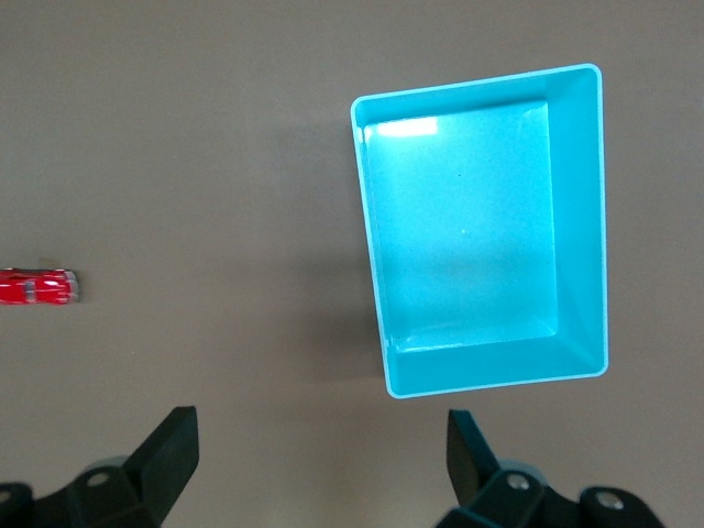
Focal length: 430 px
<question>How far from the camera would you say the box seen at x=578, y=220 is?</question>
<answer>The camera sees the box seen at x=578, y=220 at a depth of 46.7 cm.</answer>
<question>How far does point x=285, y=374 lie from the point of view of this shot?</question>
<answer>In camera coordinates, point x=285, y=374 has a depth of 57.1 cm.</answer>
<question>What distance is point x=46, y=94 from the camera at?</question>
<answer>The range from the camera to point x=46, y=94 is 51.3 cm.</answer>
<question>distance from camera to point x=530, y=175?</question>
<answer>Measured from the camera, point x=530, y=175 is 51.3 cm away.</answer>
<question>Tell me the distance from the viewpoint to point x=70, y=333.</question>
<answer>Point x=70, y=333 has a depth from the camera of 57.0 cm.</answer>
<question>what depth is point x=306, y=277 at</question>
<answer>The camera is separated from point x=306, y=277 by 54.5 cm.</answer>
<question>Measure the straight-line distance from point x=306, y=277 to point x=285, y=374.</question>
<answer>The straight-line distance between point x=306, y=277 and point x=285, y=374 is 13.7 cm.</answer>
